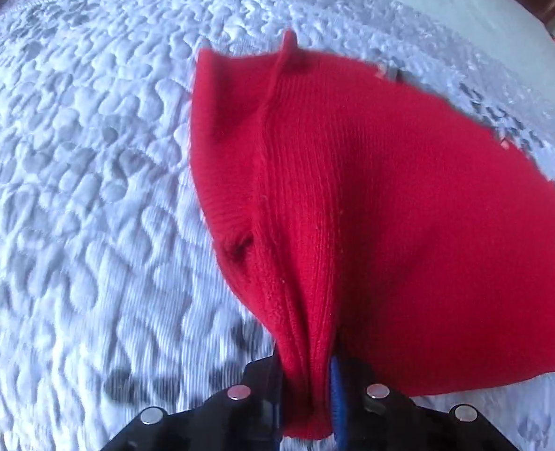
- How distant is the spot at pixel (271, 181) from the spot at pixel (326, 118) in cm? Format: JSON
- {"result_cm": 5.9}
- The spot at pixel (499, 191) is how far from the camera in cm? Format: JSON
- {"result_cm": 18.0}
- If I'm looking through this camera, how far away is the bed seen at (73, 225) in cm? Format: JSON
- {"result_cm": 14.4}
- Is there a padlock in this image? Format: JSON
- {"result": false}
